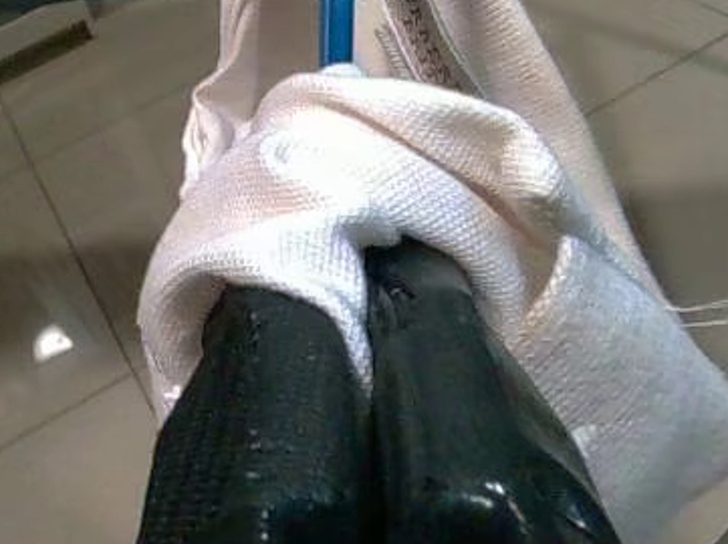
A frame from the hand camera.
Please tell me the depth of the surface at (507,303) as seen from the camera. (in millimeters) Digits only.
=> 92
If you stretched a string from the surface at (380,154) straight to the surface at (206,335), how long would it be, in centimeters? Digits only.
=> 2.8
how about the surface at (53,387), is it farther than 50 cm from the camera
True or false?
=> true
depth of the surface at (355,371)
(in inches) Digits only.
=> 2.7
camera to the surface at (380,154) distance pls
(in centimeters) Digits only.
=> 8.7
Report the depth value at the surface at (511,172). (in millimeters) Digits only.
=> 90
